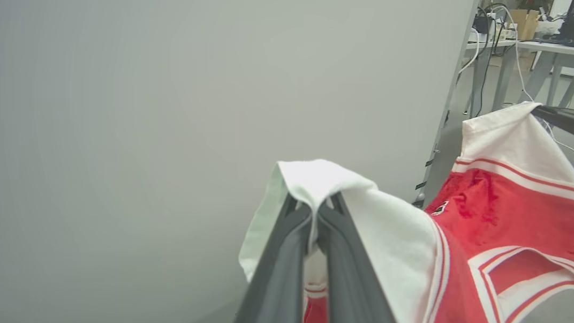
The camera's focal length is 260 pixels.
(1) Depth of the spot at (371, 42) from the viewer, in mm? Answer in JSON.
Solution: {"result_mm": 516}
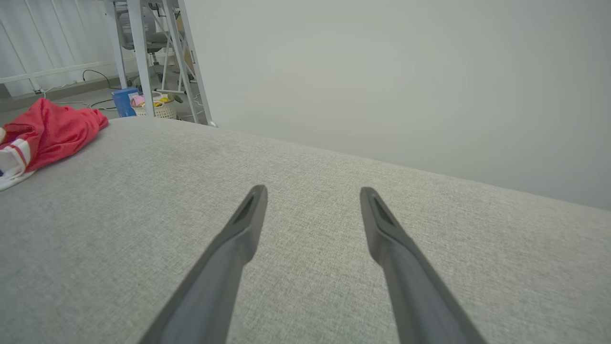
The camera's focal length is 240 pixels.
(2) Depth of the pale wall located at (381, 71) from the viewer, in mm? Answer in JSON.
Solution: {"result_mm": 435}
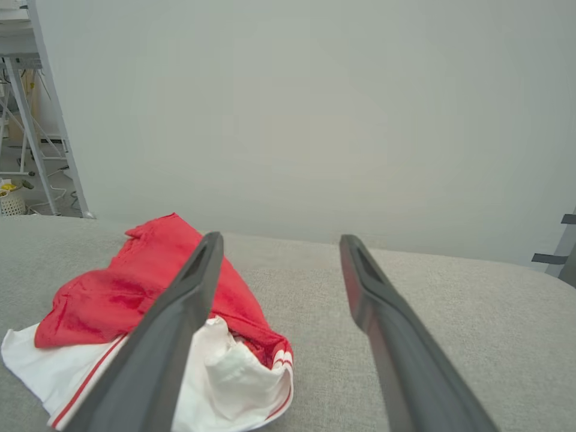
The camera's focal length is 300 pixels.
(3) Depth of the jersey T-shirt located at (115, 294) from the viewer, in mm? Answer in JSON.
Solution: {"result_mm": 301}
